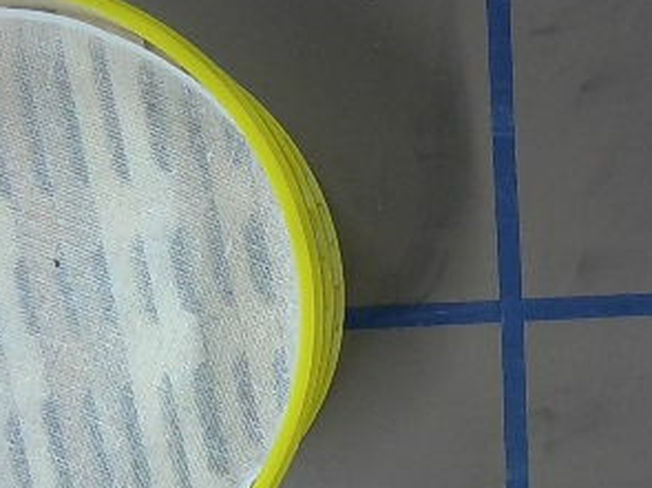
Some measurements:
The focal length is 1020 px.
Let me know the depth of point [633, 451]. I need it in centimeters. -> 43.9
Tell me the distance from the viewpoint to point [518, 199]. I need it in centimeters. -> 43.8
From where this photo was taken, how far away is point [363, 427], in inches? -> 17.6
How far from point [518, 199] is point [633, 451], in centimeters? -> 12.2
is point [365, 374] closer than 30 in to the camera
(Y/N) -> Y
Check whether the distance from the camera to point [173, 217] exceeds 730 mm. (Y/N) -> N
